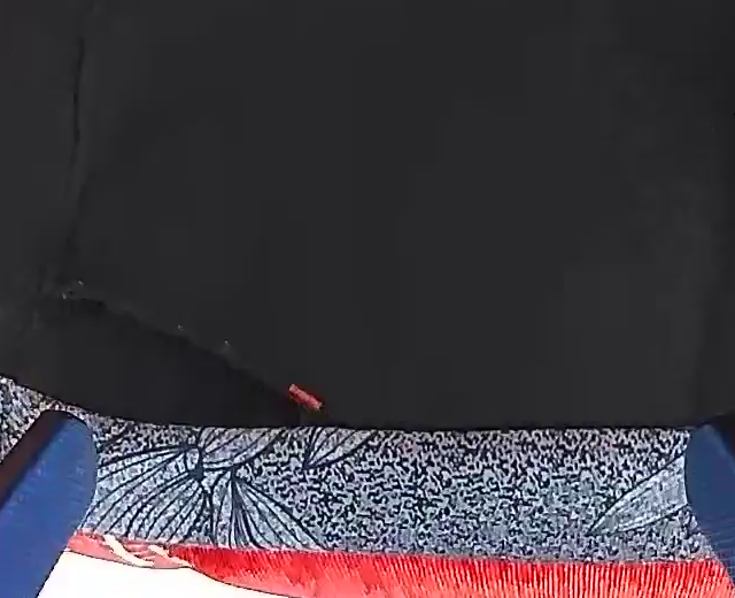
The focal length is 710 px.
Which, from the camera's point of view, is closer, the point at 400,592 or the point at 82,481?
the point at 82,481

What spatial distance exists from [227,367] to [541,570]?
8.6 centimetres

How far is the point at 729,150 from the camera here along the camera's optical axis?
11.8 centimetres

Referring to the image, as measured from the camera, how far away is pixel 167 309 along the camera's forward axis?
13.8 cm

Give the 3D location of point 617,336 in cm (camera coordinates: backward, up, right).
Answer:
(-12.5, -0.8, 4.6)

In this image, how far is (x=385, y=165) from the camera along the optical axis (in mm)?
130

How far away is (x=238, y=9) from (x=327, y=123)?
0.103 ft

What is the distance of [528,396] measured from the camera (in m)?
0.129

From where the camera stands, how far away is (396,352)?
0.434 ft

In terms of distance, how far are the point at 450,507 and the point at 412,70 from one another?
8.4 cm

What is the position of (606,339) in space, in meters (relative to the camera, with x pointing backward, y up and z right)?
(-0.126, -0.008, 0.044)

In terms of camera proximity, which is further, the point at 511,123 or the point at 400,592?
the point at 400,592

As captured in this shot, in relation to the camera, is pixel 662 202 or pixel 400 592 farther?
pixel 400 592

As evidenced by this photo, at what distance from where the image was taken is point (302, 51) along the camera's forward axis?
0.433ft

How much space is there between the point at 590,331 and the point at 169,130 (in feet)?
0.298

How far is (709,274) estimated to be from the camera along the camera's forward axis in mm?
121

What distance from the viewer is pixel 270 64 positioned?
133 mm

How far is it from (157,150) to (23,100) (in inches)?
1.46

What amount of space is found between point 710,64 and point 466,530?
0.334ft

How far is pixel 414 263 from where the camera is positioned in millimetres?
131

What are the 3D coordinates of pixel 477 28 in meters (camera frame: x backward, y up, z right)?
(-0.126, 0.051, 0.021)
